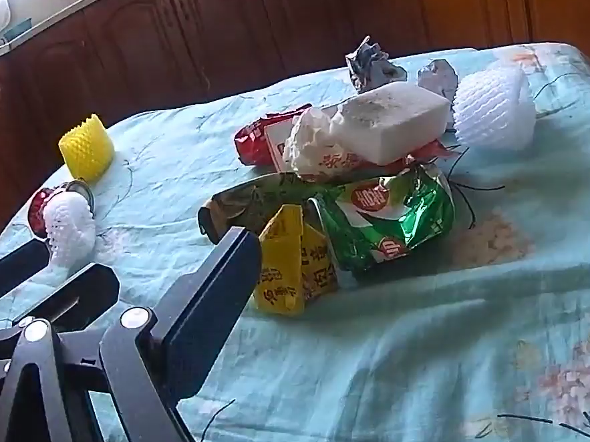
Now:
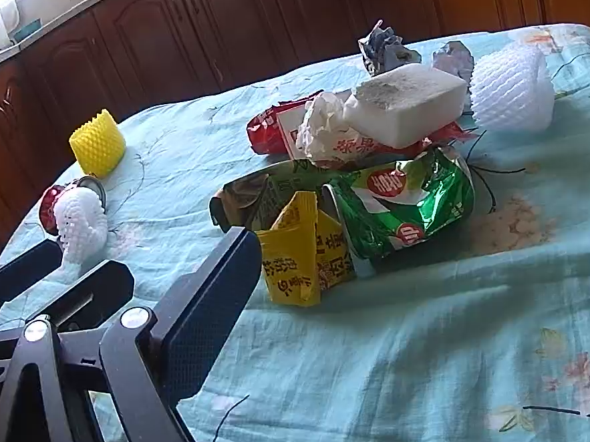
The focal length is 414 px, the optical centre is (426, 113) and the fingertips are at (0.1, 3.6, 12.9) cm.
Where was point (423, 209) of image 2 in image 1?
[405, 224]
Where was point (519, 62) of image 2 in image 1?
[502, 82]
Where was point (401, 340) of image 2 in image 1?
[381, 350]
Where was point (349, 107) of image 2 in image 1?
[336, 124]
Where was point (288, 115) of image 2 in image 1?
[276, 128]
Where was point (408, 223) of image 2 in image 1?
[390, 237]
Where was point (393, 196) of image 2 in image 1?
[376, 211]
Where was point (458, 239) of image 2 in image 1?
[438, 254]
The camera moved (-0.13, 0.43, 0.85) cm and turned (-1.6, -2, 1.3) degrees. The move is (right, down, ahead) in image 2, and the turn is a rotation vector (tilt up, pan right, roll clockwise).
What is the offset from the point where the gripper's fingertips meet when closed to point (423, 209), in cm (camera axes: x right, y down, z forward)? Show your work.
Same point in image 1: (405, 224)
Lens distortion: small
Without the rotation = (405, 224) rotated by (1.6, 2, -1.3) degrees = (422, 212)
Shift in y = 212 - 209 = 3 px, too small to triangulate
Estimated depth ~ 23.1 cm
Right of the camera = (x - centre x) * depth / focal length = (423 - 426) * 23.1 / 414 = -0.2 cm
Down from the camera = (y - centre y) * depth / focal length = (209 - 113) * 23.1 / 414 = 5.4 cm
From the fingertips = (right, down, depth) - fingertips = (-0.2, 5.4, 23.1) - (0.1, 3.6, 12.9) = (-0.3, 1.8, 10.2) cm
Between the fingers? no
